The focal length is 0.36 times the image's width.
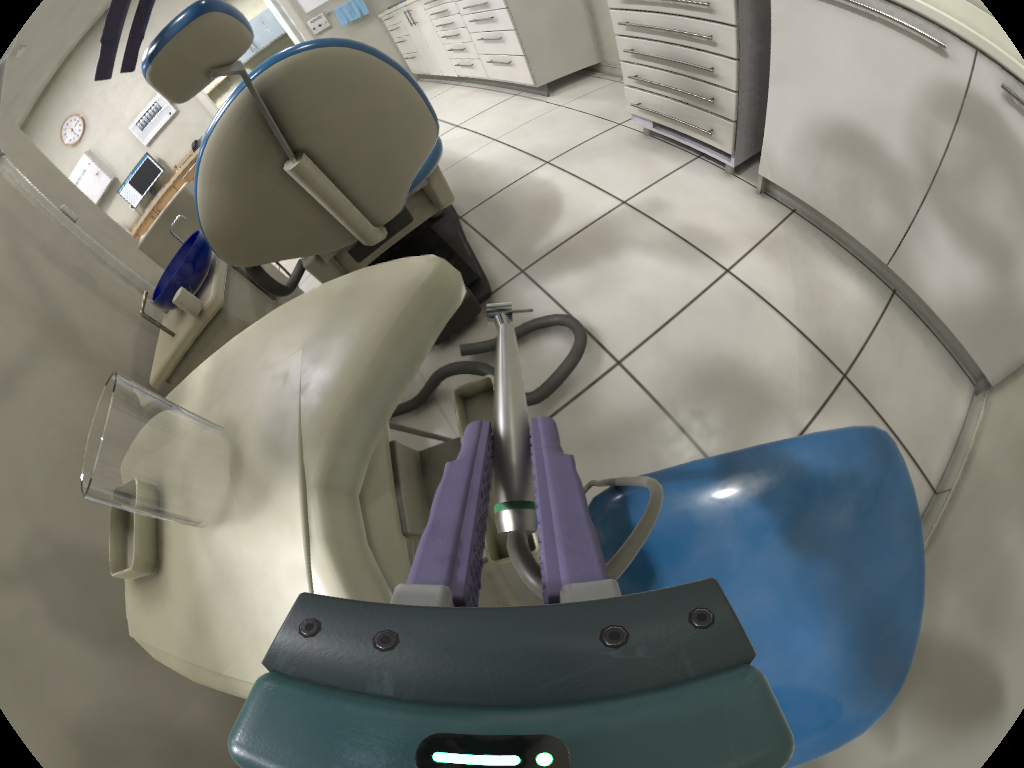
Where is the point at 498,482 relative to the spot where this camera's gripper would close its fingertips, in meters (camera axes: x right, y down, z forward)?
(-0.006, 0.018, -0.017)

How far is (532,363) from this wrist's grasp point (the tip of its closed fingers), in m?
0.815

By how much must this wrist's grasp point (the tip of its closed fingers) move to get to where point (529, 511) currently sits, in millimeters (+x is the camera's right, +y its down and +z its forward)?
(7, 28, -25)

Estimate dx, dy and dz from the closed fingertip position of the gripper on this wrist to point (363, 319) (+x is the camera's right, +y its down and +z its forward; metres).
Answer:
(-0.092, -0.063, 0.044)

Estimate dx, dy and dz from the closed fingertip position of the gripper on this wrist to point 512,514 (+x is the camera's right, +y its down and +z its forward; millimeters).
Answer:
(0, 29, -27)

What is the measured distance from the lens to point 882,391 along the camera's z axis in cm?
61.5

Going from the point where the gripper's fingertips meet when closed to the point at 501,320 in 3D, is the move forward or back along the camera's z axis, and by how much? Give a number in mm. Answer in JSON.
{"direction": "forward", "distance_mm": 31}

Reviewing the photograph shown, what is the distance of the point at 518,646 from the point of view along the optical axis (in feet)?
0.153

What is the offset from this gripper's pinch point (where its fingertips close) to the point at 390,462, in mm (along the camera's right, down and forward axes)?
(-97, 39, 110)

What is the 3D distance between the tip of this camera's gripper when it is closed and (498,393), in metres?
0.021

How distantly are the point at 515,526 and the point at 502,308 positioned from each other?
0.117m

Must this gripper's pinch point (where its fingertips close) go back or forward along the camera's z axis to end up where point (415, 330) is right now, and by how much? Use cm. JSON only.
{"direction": "forward", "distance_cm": 5.1}

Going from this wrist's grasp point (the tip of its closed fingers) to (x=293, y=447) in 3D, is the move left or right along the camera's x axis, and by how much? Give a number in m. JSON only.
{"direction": "left", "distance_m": 0.129}

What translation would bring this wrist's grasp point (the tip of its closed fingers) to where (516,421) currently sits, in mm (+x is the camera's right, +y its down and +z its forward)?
(2, -7, -5)

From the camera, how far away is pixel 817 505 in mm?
249

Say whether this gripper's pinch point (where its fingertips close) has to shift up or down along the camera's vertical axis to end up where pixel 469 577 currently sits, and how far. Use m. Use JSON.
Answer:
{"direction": "down", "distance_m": 0.022}

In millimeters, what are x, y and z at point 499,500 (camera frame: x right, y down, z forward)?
(-5, 48, 145)

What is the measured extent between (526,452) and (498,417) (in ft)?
0.069

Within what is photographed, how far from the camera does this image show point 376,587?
167 millimetres

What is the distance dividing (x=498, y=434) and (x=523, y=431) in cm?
1.1
